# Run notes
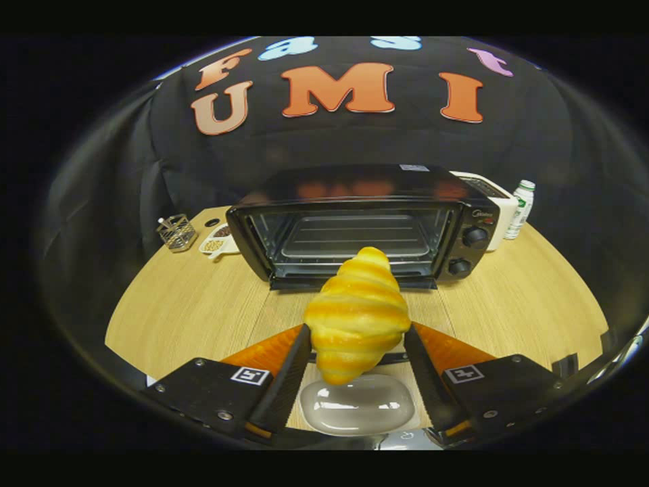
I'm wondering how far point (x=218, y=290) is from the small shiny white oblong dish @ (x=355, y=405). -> 358 mm
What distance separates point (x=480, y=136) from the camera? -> 551 mm
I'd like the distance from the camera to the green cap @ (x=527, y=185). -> 334 mm
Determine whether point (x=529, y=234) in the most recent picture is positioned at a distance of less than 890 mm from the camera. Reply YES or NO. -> YES
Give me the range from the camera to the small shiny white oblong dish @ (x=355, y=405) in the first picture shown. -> 201 mm
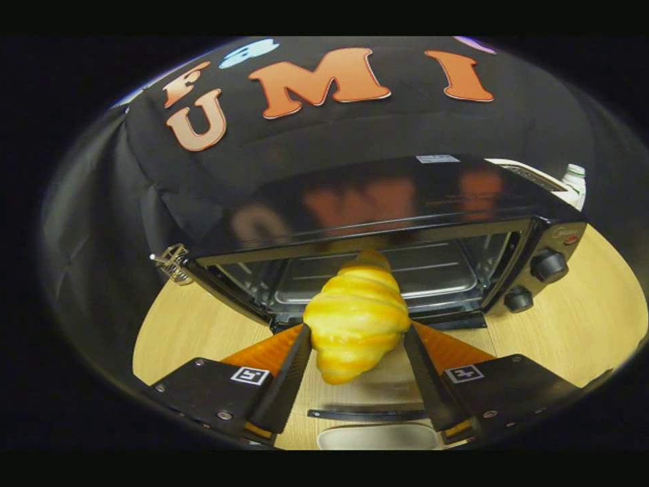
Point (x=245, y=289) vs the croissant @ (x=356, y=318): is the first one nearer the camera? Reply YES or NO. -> NO
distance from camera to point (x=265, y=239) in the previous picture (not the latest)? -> 351 mm
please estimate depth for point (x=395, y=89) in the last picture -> 441 mm
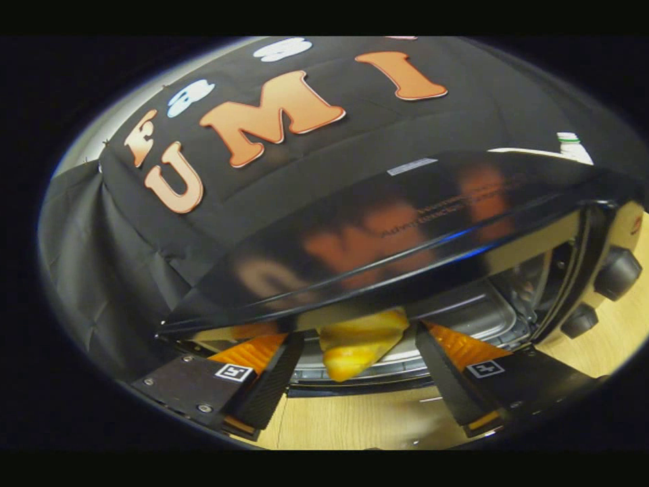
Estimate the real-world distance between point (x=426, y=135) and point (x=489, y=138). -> 202 mm
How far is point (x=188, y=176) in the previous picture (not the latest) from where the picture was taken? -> 786 mm
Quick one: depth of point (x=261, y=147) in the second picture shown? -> 656 mm
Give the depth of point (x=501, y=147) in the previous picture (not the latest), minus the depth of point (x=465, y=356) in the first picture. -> 375 mm
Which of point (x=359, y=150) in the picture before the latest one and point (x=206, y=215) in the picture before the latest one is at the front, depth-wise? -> Point (x=359, y=150) in the picture before the latest one
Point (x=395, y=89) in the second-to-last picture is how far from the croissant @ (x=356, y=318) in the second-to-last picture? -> 647 mm
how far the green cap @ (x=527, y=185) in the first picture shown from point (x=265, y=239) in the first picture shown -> 583 mm
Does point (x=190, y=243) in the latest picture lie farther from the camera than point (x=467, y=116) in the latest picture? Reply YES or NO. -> YES
